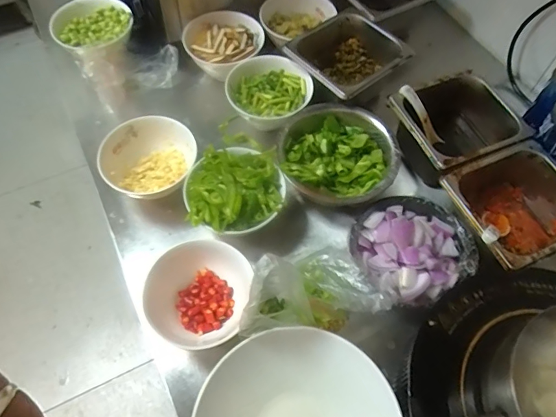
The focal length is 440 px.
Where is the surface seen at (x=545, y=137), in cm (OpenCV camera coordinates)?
(38.8, -10.3, 64.1)

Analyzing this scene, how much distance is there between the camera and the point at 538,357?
0.468m

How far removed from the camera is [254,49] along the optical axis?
80.5 cm

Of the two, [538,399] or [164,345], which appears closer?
[538,399]

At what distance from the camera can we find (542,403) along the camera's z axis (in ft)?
1.468

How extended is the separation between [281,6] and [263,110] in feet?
0.904

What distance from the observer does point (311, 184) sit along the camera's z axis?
649mm

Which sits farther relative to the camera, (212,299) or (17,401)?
(212,299)

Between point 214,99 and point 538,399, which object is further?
point 214,99

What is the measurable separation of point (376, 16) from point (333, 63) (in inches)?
4.44

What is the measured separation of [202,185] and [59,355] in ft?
3.470

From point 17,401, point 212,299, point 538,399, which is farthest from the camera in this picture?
point 212,299

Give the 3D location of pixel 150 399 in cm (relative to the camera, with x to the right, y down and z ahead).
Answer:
(-37.3, 56.0, 129.8)

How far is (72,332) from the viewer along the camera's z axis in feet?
4.576

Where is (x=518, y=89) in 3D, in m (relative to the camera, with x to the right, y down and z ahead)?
(0.457, -0.227, 0.842)

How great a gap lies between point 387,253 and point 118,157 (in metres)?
0.433

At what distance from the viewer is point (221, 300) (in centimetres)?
60.3

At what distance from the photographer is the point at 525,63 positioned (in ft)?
2.747

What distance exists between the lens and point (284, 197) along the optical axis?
63.7 cm

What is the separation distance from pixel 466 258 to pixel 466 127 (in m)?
0.266

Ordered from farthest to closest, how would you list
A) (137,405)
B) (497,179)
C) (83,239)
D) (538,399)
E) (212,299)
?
(83,239) > (137,405) > (497,179) > (212,299) > (538,399)

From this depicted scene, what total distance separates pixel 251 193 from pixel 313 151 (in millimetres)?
141

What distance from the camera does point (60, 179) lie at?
1636 mm
